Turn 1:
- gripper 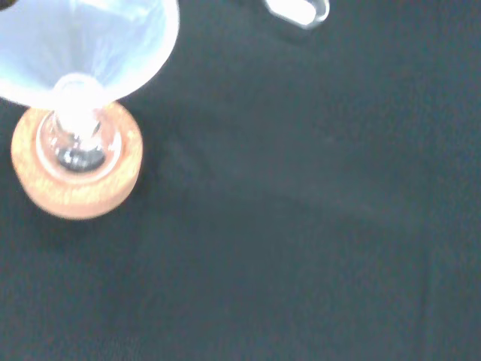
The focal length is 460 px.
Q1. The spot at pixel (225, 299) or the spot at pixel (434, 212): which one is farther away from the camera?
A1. the spot at pixel (434, 212)

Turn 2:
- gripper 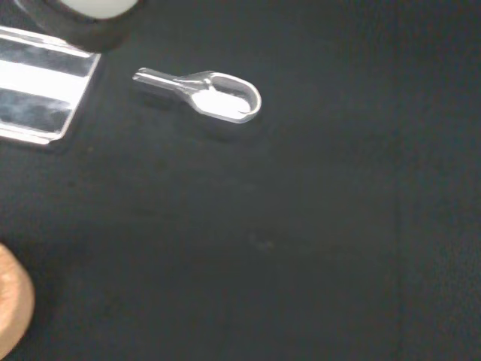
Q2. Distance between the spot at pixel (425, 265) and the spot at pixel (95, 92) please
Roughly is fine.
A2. approximately 29cm

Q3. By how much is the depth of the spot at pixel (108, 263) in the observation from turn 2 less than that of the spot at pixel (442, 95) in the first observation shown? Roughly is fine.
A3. 12cm

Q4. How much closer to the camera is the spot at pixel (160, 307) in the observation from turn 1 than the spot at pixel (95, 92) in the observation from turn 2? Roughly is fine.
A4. 7cm

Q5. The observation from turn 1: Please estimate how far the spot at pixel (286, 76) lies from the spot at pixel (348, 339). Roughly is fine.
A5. approximately 22cm

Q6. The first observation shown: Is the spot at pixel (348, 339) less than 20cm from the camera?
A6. no

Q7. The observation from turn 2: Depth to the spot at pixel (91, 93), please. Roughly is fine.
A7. approximately 38cm

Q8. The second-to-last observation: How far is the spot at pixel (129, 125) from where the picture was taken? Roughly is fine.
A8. approximately 31cm

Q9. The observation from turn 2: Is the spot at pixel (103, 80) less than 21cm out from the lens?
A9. no

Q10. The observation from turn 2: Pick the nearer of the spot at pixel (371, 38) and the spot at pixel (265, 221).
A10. the spot at pixel (265, 221)

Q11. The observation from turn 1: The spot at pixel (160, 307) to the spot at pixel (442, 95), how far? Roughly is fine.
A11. approximately 32cm

